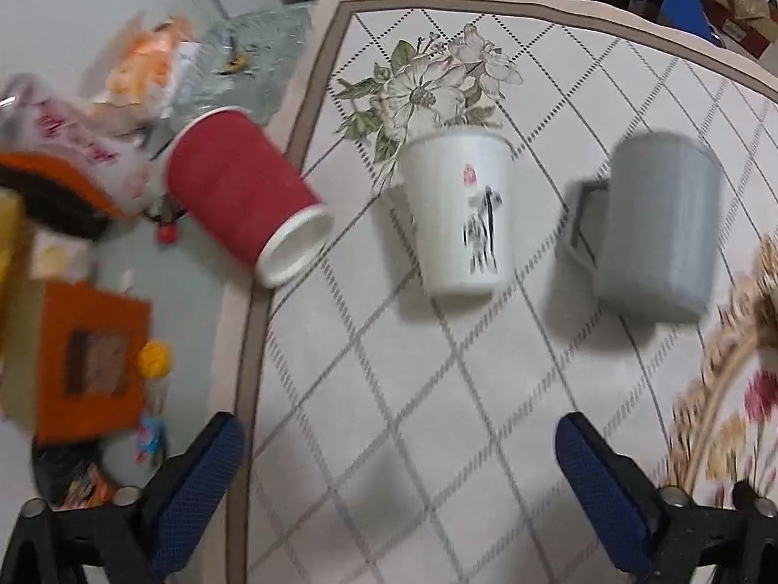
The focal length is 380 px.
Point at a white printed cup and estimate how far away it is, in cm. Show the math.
Position in the image: (463, 217)
Opposite edges: (411, 215), (512, 209)
Size in the image = √((512 - 411)² + (215 - 209)²) = 101 px
True size ≈ 5.8 cm
Distance from the camera = focal length × true size / size in the image = 380 × 5.8 / 101 = 21.8 cm
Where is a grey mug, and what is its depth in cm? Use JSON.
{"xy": [653, 228], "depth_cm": 16.9}
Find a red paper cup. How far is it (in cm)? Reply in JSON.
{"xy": [246, 198], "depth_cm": 21.7}
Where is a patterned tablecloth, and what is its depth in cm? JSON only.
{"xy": [395, 441], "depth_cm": 24.6}
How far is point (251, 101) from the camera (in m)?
0.299
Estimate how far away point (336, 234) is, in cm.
27.3
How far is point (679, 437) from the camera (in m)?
0.213
